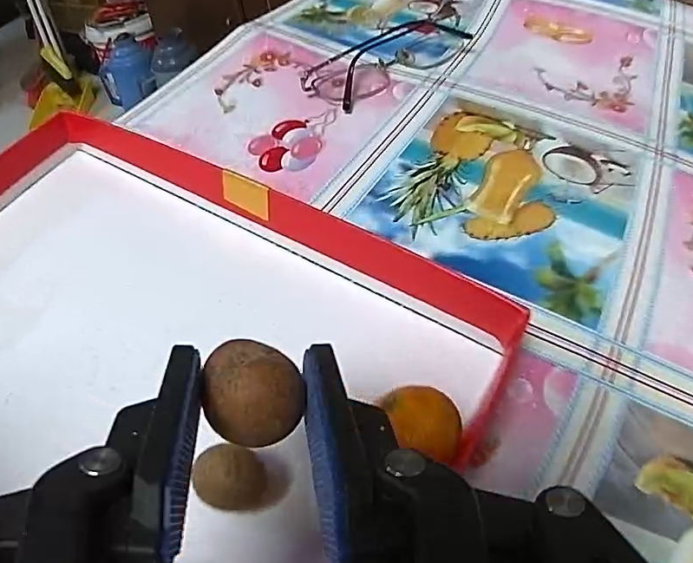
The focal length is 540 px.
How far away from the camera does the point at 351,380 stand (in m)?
0.183

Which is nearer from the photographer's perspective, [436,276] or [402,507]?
[402,507]

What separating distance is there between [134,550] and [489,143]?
0.846ft

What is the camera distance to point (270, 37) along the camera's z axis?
1.130 ft

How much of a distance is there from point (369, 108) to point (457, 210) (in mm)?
94

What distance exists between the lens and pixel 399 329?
19.5 centimetres

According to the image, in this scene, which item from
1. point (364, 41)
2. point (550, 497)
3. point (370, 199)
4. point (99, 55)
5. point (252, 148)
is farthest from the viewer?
point (99, 55)

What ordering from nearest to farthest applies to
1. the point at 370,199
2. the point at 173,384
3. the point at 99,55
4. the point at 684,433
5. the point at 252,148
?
the point at 173,384 → the point at 684,433 → the point at 370,199 → the point at 252,148 → the point at 99,55

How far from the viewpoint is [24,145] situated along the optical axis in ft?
0.788

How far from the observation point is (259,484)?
0.148 metres

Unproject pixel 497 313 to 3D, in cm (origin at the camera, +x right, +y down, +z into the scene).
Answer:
(5.1, 1.1, 17.6)

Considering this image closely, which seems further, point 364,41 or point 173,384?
point 364,41

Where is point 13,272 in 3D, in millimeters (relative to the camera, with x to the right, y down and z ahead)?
(-154, -1, 214)

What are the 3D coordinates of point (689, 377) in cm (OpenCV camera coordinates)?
(13.7, 4.0, 17.7)

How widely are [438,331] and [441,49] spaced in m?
0.228

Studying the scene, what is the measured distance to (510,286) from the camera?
21.2cm

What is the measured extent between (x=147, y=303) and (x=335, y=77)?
193mm

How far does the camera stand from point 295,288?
207 mm

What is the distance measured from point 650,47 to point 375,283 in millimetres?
291

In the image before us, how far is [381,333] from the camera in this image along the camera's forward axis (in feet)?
0.635

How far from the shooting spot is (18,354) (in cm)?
18.6

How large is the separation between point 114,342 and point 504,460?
149 mm
